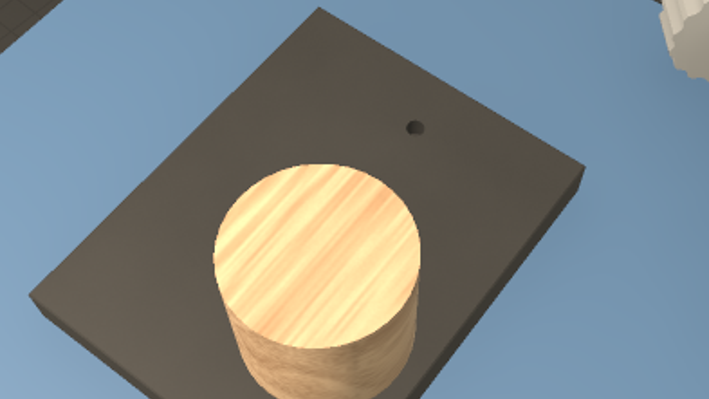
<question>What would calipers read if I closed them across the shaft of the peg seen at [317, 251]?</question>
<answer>1.9 inches</answer>
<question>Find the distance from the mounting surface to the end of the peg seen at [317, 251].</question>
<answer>1.7 inches</answer>
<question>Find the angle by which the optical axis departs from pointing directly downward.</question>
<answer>30°</answer>
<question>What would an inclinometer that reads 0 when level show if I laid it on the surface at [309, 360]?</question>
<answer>90°</answer>
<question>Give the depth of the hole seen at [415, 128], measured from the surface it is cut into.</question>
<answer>0.3 inches</answer>
